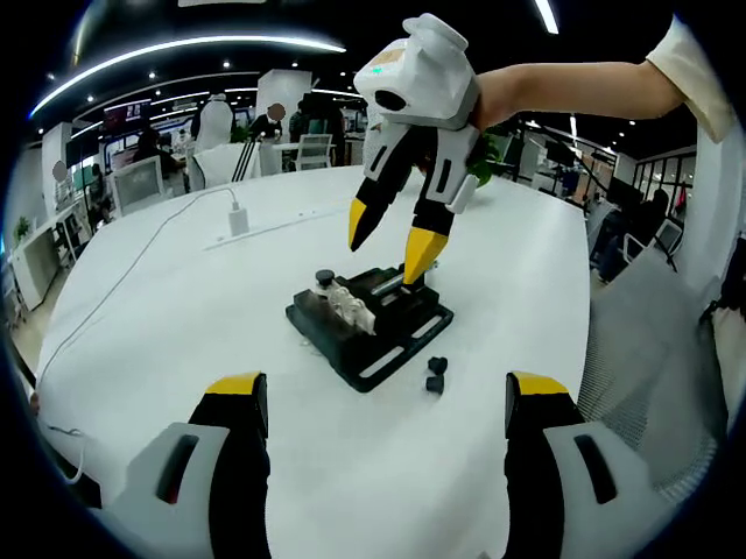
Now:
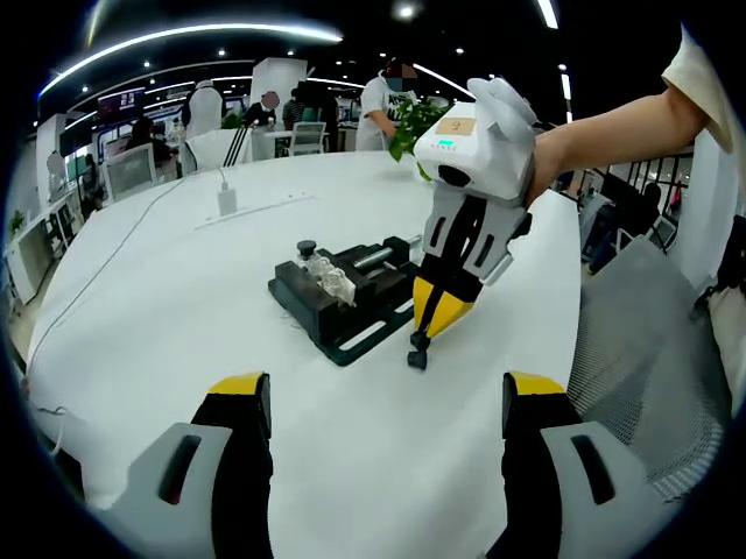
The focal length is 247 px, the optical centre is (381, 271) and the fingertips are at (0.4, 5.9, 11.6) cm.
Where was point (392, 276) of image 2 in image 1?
[408, 302]
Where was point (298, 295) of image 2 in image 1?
[319, 325]
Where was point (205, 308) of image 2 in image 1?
[222, 333]
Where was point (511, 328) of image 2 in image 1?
[522, 342]
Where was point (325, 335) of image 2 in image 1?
[346, 364]
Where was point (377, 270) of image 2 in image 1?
[392, 296]
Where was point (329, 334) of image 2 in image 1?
[350, 363]
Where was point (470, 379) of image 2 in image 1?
[483, 398]
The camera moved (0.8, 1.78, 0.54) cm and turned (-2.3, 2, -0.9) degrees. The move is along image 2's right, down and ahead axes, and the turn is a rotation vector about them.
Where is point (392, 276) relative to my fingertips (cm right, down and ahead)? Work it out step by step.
Match in image 1: (408, 302)
Lens distortion: small
With the camera's turn undone = (408, 302) rotated by (2.3, -2, 0.9) degrees = (399, 292)
Disparity in y = 292 − 276 = 16 px
Pixels from centre = 292 − 271 = 21 px
Depth = (focal length × move down − pixels from centre × move ahead) / disparity = (247 × 1.78 − 21 × 0.54) / 16 = (439.66 − 11.34) / 16 = 428.32 / 16 = 26.8 cm
Right of the camera = (x − centre x) × depth / focal length = (392 − 381) × 26.8 / 247 = 1.2 cm
Down from the camera = (y − centre y) × depth / focal length = (276 − 271) × 26.8 / 247 = 0.5 cm
Offset = (right, down, depth) − fingertips = (1.2, 0.5, 26.8) − (0.4, 5.9, 11.6) = (0.8, -5.4, 15.2) cm
Between the fingers? no
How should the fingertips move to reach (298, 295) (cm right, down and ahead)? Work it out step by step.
Match in image 1: (319, 325)
Lens distortion: too large to triangulate
Depth by eye ≈ 20.1 cm
Right of the camera ≈ -7.0 cm
Down from the camera ≈ 2.1 cm
Offset = (right, down, depth) − fingertips = (-7.0, 2.1, 20.1) − (0.4, 5.9, 11.6) = (-7.4, -3.8, 8.5) cm
Between the fingers? no
